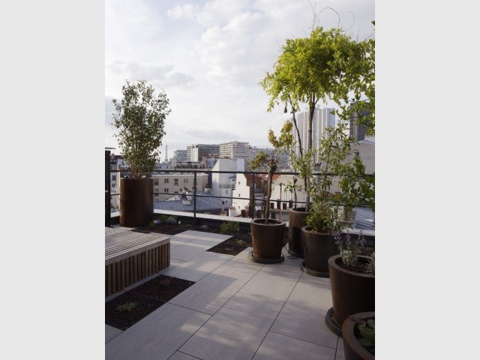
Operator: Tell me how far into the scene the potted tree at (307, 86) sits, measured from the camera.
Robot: About 4.21m.
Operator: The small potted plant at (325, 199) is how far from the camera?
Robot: About 3.90m.
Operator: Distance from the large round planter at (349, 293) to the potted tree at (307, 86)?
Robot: About 2.58m.
